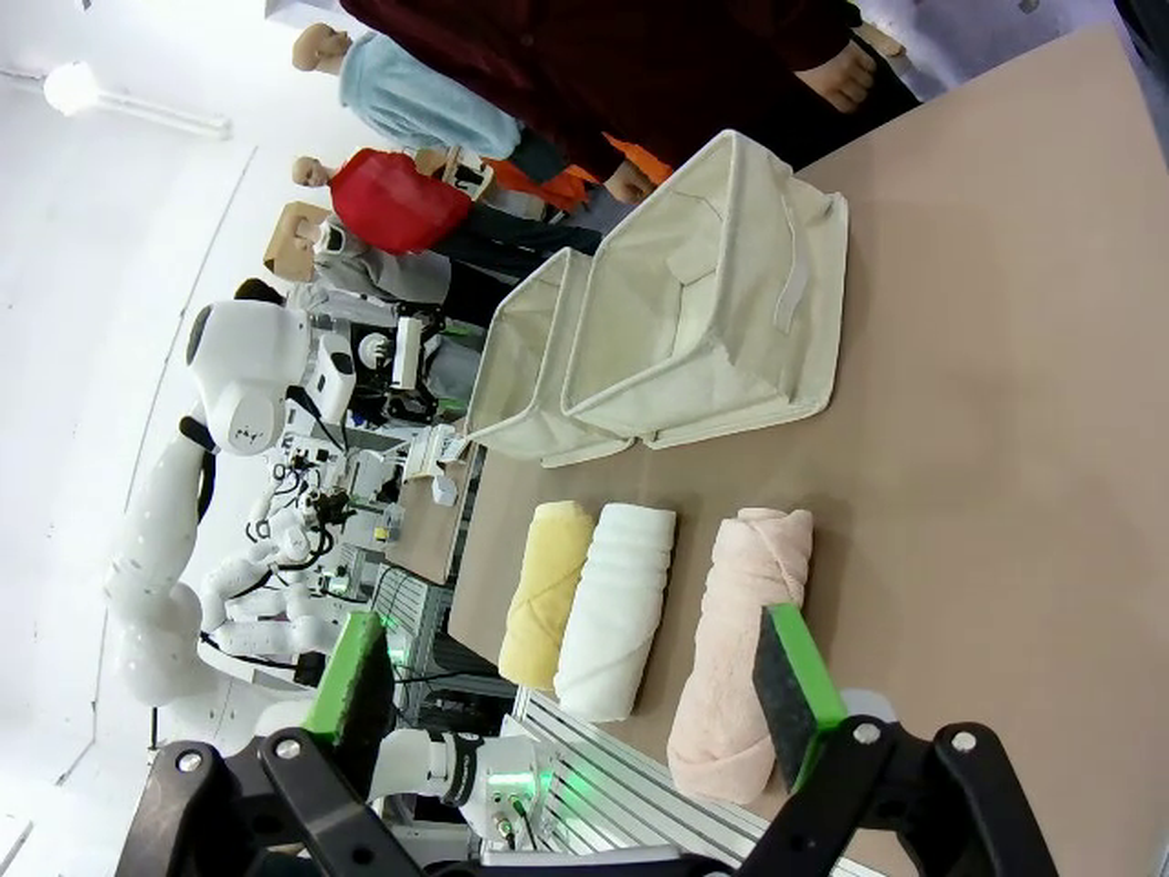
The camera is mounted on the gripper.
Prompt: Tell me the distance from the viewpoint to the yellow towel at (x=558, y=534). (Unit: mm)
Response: The camera is 769 mm from the yellow towel at (x=558, y=534).

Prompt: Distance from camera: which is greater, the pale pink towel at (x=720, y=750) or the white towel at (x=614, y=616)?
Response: The white towel is further.

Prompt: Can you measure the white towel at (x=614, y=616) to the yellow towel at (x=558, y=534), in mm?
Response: Best guess: 187 mm.

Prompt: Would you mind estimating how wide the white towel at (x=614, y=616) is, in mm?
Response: Around 83 mm, I'd say.

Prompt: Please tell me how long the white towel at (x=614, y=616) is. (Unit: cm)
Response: Roughly 20.8 cm at its longest.

